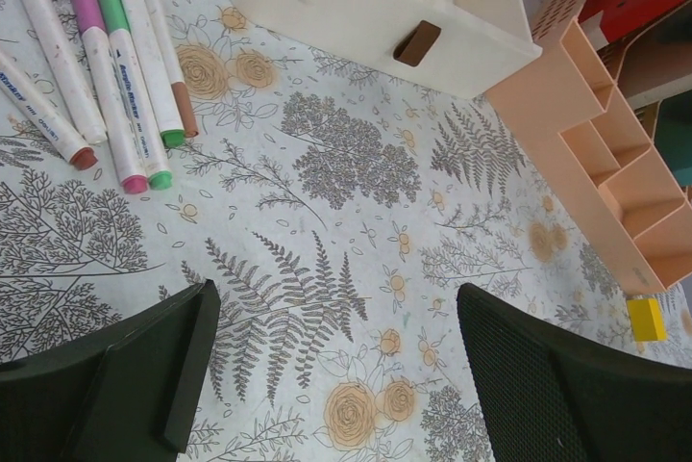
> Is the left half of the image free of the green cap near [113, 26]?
no
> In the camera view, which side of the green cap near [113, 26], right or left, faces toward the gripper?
right
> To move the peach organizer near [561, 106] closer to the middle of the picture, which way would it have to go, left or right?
left
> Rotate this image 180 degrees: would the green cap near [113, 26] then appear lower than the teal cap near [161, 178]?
yes
